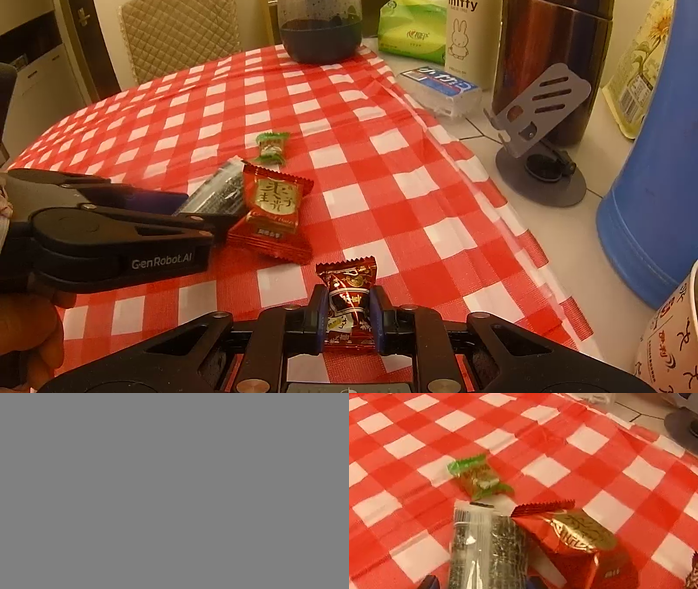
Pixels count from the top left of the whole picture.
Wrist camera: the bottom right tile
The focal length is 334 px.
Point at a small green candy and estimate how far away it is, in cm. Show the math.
Position in the image: (480, 479)
Opposite edges: (463, 490), (492, 469)
Size in pixels = sqrt((492 - 463)^2 + (490 - 469)^2) = 36 px
Real size: about 2.5 cm
Depth = focal length * real size / size in pixels = 334 * 2.5 / 36 = 23.2 cm
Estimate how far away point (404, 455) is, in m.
0.268
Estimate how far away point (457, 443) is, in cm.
27.4
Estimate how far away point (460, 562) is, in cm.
15.7
